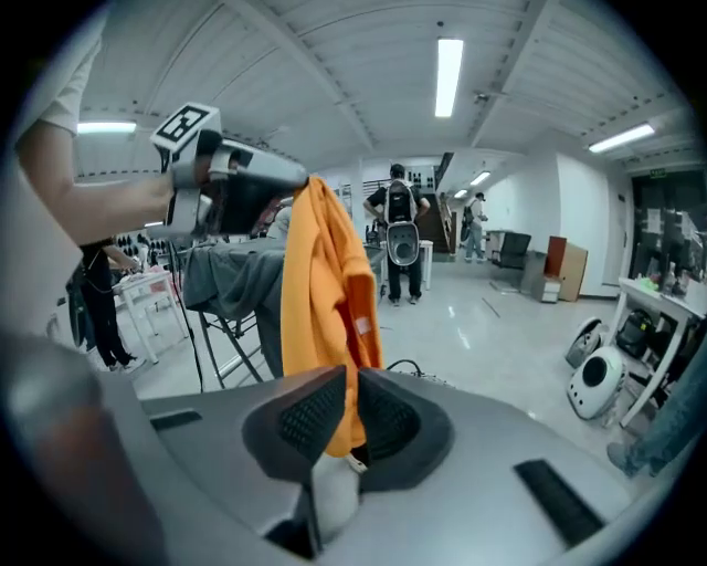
Which one's further back, the spot at (435, 308) or the spot at (439, 296)? Reply in plain English.
=> The farther one is the spot at (439, 296).
depth of the spot at (443, 318)
Measure in metres. Reply in plain English.
=> That's 1.67 meters.
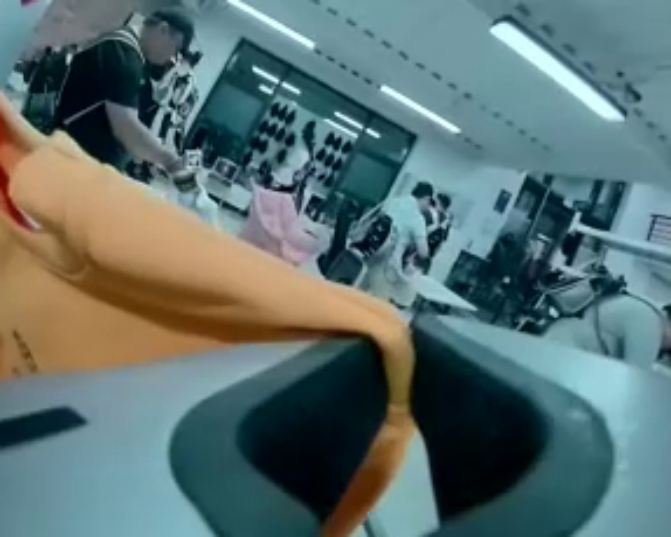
depth of the spot at (256, 89)
Measure in metres. Reply in plain English.
=> That's 4.51 meters.
